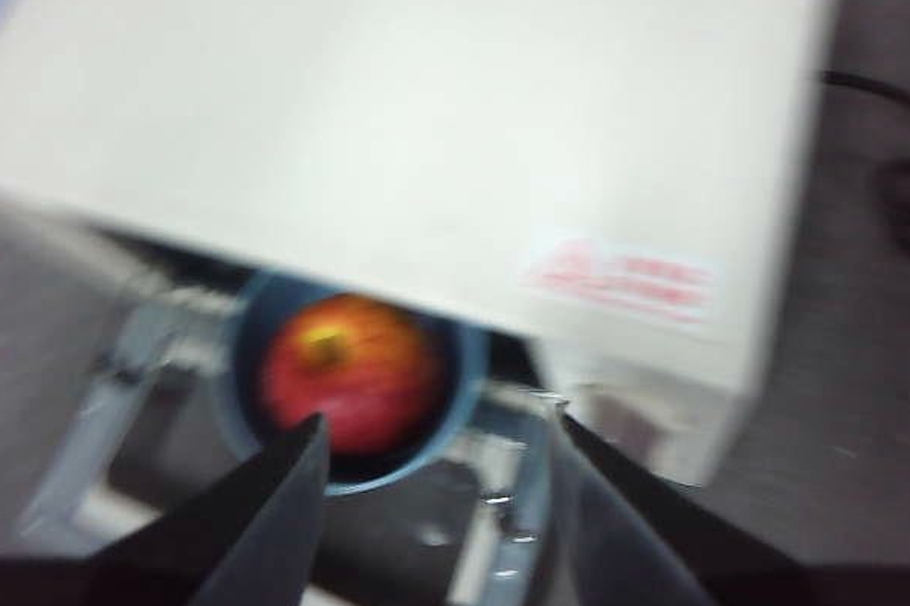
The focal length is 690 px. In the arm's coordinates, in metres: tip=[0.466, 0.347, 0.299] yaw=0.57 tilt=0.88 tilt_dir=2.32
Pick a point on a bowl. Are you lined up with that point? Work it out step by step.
Bowl: at (457, 391)
Going straight down, the gripper lands at: (543, 583)
Gap right in the picture ~ -0.024 m
Gap up in the picture ~ 0.066 m
Picture right, in the arm's axes = (cos(yaw), sin(yaw)) = (cos(0.57), sin(0.57)) = (0.842, 0.540)
Picture up, in the arm's axes = (-sin(yaw), cos(yaw)) = (-0.540, 0.842)
Move = gap right * picture right + gap up * picture up = -0.024 * (0.842, 0.540) + 0.066 * (-0.540, 0.842) = (-0.056, 0.043) m
Target = tip + move = (0.466, 0.347) + (-0.056, 0.043) = (0.410, 0.390) m
Length of the move = sqrt((-0.056)**2 + 0.043**2) = 0.071 m
Lined up (within 0.02 m)? 0.071 >= 0.02, so no
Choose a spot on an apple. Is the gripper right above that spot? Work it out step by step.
Apple: at (351, 376)
Going straight down, the gripper lands at: (543, 583)
Gap right in the picture ~ -0.068 m
Gap up in the picture ~ 0.070 m
Picture right, in the arm's axes = (cos(yaw), sin(yaw)) = (cos(0.57), sin(0.57)) = (0.842, 0.540)
Picture up, in the arm's axes = (-sin(yaw), cos(yaw)) = (-0.540, 0.842)
Move = gap right * picture right + gap up * picture up = -0.068 * (0.842, 0.540) + 0.070 * (-0.540, 0.842) = (-0.095, 0.022) m
Target = tip + move = (0.466, 0.347) + (-0.095, 0.022) = (0.371, 0.369) m
Length of the move = sqrt((-0.095)**2 + 0.022**2) = 0.098 m
Lined up (within 0.02 m)? 0.098 >= 0.02, so no
